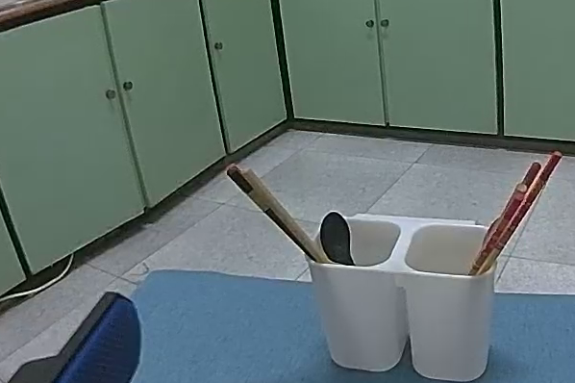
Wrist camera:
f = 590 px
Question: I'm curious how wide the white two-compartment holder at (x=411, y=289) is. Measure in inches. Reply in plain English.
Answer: For the white two-compartment holder at (x=411, y=289), the width is 5.6 in.

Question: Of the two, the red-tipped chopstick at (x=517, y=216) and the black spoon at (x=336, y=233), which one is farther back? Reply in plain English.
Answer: Out of the red-tipped chopstick at (x=517, y=216) and the black spoon at (x=336, y=233), the one further from the camera is the black spoon.

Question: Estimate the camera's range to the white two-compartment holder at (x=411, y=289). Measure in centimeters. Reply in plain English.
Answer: The range from the camera to the white two-compartment holder at (x=411, y=289) is 43.8 cm.

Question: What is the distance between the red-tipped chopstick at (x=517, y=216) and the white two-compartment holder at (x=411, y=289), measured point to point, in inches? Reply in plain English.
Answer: The estimated distance from the white two-compartment holder at (x=411, y=289) to the red-tipped chopstick at (x=517, y=216) is 4.3 in.

